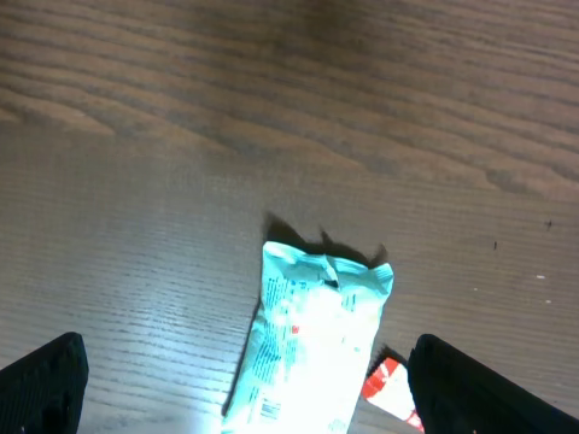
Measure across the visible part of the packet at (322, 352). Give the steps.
Physical span ~ 7.5 cm
Endpoints: (250, 336), (368, 363)
Span in the image = sqrt((368 - 250)**2 + (363 - 336)**2) = 121 px
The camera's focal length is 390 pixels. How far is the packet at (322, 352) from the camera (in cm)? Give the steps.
Distance = focal length * physical span / span in the image = 390 * 7.5 / 121 = 24.2 cm
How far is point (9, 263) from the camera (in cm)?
25.4
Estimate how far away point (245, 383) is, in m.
0.246
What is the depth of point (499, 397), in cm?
6.4
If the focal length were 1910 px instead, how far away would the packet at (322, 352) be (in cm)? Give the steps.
Distance = focal length * physical span / span in the image = 1910 * 7.5 / 121 = 118.4 cm
